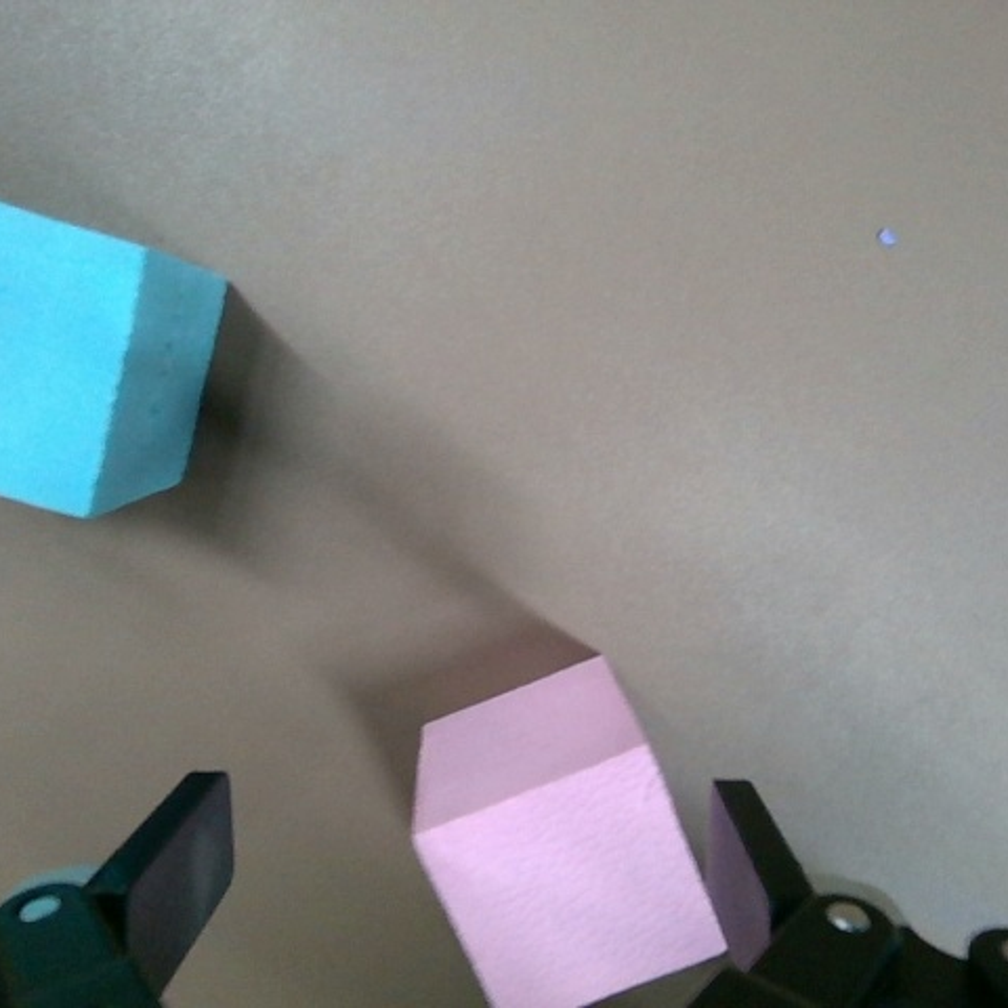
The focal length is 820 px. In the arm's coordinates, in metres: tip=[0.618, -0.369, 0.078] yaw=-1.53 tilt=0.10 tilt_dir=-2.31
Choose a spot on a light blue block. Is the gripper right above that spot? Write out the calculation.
Light blue block: pixel (15, 360)
Spot straight below the gripper: (470, 676)
Gap right in the picture ~ -0.092 m
Gap up in the picture ~ 0.094 m
Picture right, in the arm's axes = (cos(yaw), sin(yaw)) = (cos(-1.53), sin(-1.53)) = (0.041, -0.999)
Picture up, in the arm's axes = (-sin(yaw), cos(yaw)) = (0.999, 0.041)
Move = gap right * picture right + gap up * picture up = -0.092 * (0.041, -0.999) + 0.094 * (0.999, 0.041) = (0.090, 0.096) m
Target = tip + move = (0.618, -0.369) + (0.090, 0.096) = (0.708, -0.273) m
Distance to move = sqrt(0.090**2 + 0.096**2) = 0.132 m
Lined up (within 0.02 m)? 0.132 >= 0.02, so no
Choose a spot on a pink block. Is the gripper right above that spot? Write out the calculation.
Pink block: pixel (557, 843)
Spot straight below the gripper: (470, 676)
Gap right in the picture ~ 0.019 m
Gap up in the picture ~ -0.019 m
Picture right, in the arm's axes = (cos(yaw), sin(yaw)) = (cos(-1.53), sin(-1.53)) = (0.041, -0.999)
Picture up, in the arm's axes = (-sin(yaw), cos(yaw)) = (0.999, 0.041)
Move = gap right * picture right + gap up * picture up = 0.019 * (0.041, -0.999) + (-0.019) * (0.999, 0.041) = (-0.018, -0.020) m
Target = tip + move = (0.618, -0.369) + (-0.018, -0.020) = (0.600, -0.389) m
Distance to move = sqrt((-0.018)**2 + (-0.020)**2) = 0.027 m
Lined up (within 0.02 m)? 0.027 >= 0.02, so no
